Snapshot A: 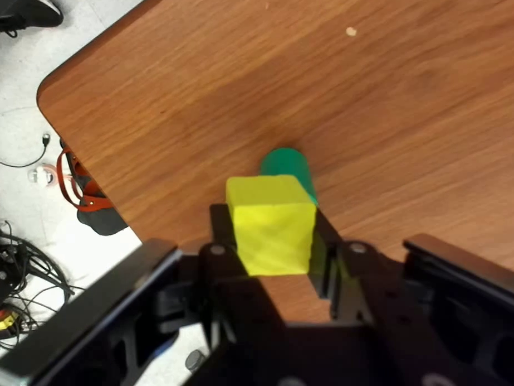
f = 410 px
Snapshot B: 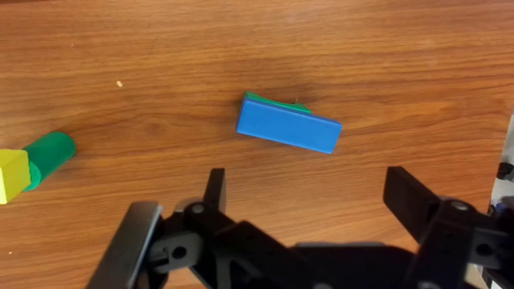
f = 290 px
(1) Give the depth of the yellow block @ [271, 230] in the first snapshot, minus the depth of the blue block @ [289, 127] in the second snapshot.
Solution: -10.0 centimetres
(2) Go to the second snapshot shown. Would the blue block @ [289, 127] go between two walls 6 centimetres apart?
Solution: Yep
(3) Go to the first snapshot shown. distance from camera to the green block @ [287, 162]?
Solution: 23.7 centimetres
